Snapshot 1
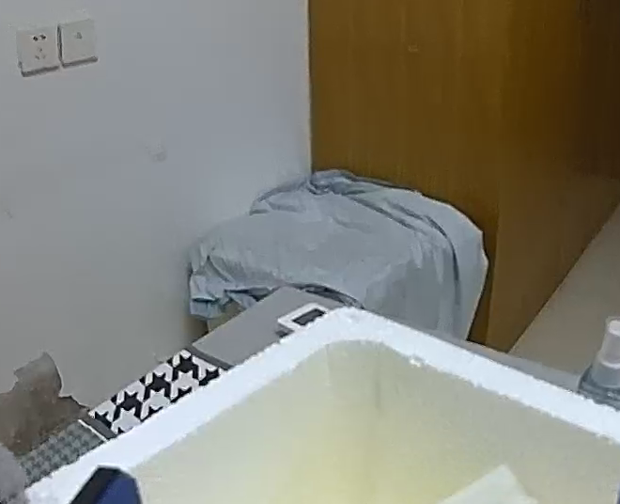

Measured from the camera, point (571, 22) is five feet away.
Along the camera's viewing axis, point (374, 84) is five feet out.
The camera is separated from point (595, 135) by seven feet.
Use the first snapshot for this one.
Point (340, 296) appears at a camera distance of four feet.
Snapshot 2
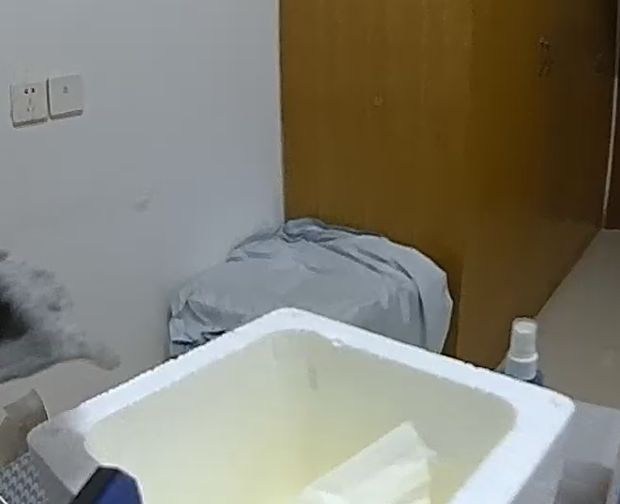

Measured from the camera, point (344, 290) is four feet away.
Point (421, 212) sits five feet from the camera.
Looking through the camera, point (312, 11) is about five feet away.
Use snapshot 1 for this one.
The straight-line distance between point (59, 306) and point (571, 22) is five feet.
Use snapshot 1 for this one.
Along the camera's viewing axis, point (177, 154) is four feet out.
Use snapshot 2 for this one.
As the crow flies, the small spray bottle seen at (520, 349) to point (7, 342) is one foot.
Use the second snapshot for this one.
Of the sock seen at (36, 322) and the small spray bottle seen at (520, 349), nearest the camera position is the sock.
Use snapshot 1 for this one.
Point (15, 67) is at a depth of three feet.
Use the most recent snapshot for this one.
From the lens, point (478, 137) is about five feet away.
